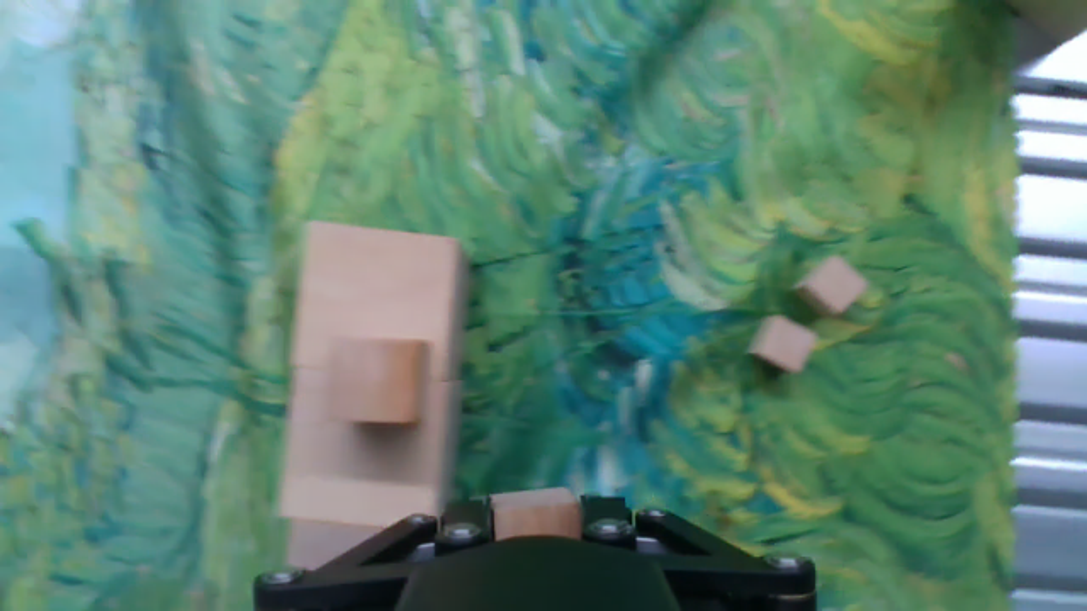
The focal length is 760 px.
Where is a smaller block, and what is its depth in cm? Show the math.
Pixel: (833, 287)
Edges: (813, 306), (851, 268)
Span in the image = sqrt((851 - 813)^2 + (306 - 268)^2) = 54 px
Actual span: about 2.4 cm
Distance = focal length * actual span / span in the image = 760 * 2.4 / 54 = 33.8 cm
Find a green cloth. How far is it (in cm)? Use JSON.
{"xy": [654, 150], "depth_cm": 37.5}
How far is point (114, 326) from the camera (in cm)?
36.4
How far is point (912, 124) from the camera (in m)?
0.377
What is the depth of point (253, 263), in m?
0.365
